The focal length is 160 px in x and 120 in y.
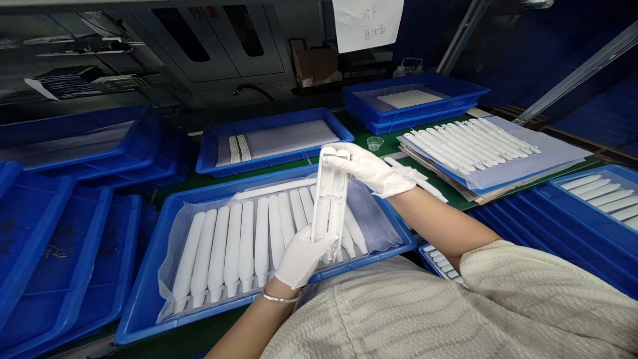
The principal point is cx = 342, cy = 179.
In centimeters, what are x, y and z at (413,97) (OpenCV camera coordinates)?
(36.4, -55.6, 79.1)

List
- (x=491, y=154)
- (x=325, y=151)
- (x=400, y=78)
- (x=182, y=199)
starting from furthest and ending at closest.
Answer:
(x=400, y=78) → (x=491, y=154) → (x=182, y=199) → (x=325, y=151)

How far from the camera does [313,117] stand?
2.580 feet

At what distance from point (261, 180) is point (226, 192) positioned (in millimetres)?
116

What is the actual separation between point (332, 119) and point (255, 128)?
14.76 inches

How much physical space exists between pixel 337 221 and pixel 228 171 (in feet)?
1.519

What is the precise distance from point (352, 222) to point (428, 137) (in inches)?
19.47

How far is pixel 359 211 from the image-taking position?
447 millimetres

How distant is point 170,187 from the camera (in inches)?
22.49

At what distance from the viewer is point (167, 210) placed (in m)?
0.417

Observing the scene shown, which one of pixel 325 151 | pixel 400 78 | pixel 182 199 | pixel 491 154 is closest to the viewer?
pixel 325 151

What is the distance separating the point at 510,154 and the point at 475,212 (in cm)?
64.6

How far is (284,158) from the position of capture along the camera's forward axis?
555 millimetres

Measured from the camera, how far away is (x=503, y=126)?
2.021 ft

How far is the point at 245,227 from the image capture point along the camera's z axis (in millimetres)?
420

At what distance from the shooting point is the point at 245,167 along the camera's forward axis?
1.756 feet

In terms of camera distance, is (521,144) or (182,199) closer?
(182,199)

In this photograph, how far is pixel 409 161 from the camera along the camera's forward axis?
1.943 feet

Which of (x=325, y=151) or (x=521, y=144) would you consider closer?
(x=325, y=151)

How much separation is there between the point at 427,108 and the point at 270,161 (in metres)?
0.689

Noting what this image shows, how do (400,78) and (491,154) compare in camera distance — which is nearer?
(491,154)

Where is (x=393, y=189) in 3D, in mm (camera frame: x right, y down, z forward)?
(79, 21, 238)

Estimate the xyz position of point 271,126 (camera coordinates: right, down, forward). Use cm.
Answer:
(-34.5, -33.9, 75.7)
